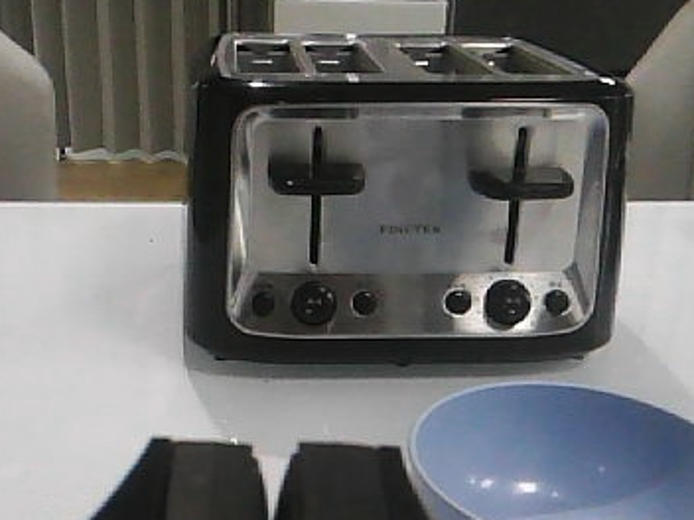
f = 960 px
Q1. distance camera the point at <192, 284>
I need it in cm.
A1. 56.7 cm

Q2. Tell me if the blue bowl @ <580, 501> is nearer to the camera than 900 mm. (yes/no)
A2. yes

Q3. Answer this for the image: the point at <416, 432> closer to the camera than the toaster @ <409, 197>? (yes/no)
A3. yes

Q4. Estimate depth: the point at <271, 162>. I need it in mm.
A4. 542 mm

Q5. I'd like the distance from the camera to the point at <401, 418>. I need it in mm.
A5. 536 mm

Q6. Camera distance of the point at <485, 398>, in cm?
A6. 44.9 cm

